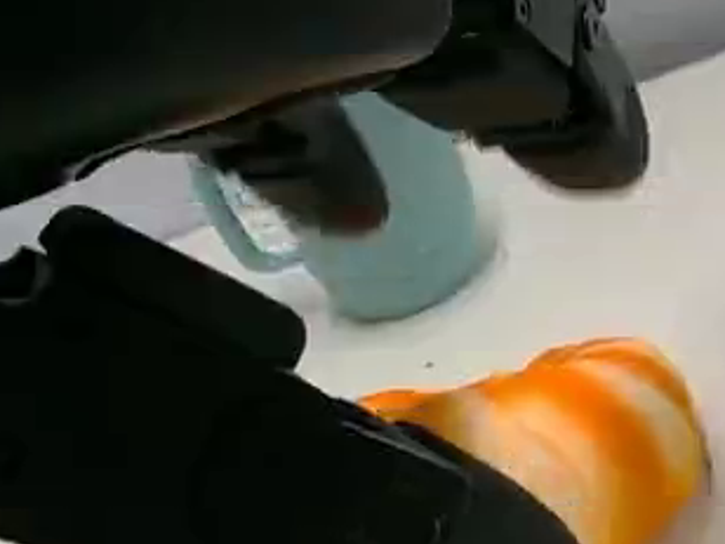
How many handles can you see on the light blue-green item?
Just one handle.
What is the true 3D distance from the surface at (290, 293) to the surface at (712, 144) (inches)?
7.6 inches
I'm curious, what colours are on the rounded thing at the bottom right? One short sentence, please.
It is orange with pale, whitish-yellow bands.
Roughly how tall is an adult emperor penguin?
About 1.1 to 1.2 metres
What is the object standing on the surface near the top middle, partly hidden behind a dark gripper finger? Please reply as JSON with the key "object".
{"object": "mug"}
